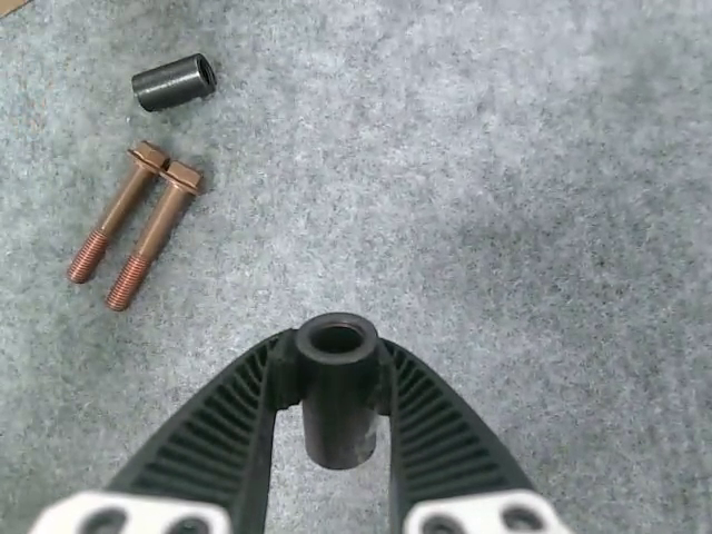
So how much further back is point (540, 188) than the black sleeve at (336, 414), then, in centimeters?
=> About 8.9 centimetres
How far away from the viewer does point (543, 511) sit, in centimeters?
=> About 7.5 centimetres
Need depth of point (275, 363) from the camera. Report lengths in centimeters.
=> About 11.6 centimetres
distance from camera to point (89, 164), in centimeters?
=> About 25.0 centimetres
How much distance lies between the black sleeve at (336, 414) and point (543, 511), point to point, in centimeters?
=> About 5.6 centimetres
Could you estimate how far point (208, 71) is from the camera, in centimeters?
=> About 23.7 centimetres
